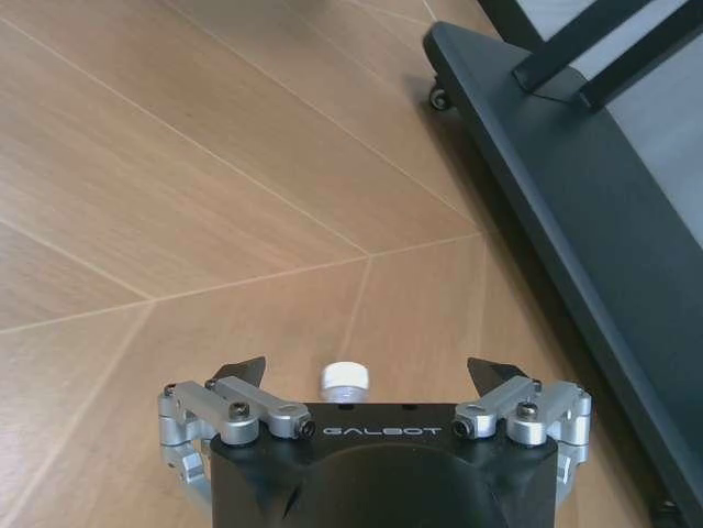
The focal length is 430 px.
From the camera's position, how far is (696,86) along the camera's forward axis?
660 mm

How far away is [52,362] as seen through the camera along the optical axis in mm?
220

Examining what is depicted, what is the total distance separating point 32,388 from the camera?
210mm

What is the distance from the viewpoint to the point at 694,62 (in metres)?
0.66

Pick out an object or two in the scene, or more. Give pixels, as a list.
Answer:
- white cap [344, 381]
